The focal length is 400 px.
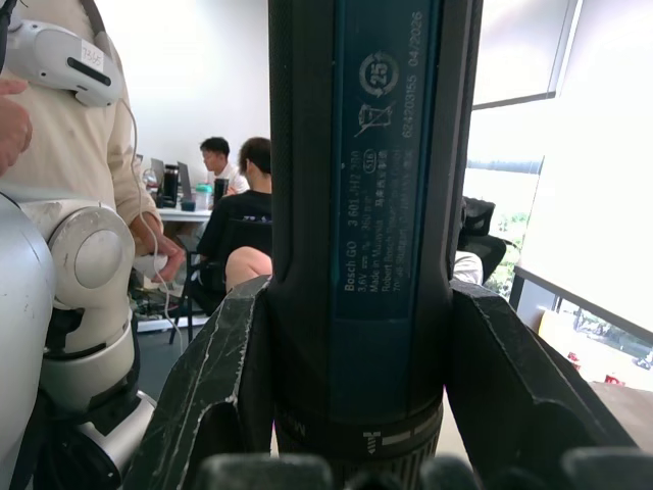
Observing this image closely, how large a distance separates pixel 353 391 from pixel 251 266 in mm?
1283

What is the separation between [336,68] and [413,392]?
0.060m

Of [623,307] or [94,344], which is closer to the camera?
[94,344]

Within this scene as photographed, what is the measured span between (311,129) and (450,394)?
6.1 centimetres

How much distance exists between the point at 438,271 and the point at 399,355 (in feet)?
0.057

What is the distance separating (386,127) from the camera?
0.062 metres

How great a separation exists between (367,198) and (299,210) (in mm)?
12

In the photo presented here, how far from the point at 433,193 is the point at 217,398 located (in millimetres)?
46

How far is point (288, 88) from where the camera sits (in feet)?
0.211

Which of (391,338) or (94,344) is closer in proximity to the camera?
(391,338)

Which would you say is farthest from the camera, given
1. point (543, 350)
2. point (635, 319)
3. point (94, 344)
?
point (635, 319)

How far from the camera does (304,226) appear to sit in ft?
0.223

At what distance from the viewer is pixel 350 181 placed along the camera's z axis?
0.210ft

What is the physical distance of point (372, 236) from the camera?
66 mm

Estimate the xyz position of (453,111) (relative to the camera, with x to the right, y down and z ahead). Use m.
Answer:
(0.020, -0.021, 0.064)

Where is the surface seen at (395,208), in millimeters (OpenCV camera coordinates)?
(11, -5, 65)

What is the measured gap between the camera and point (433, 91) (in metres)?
0.062

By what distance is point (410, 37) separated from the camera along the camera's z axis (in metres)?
0.060

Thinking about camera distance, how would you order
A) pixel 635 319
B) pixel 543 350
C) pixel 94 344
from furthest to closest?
1. pixel 635 319
2. pixel 94 344
3. pixel 543 350

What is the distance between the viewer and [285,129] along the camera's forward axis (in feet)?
0.216

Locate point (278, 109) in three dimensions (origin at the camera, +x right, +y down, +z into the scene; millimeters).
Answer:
(-8, -22, 67)

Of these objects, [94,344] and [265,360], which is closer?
[265,360]

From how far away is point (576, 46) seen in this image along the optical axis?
1.294 metres
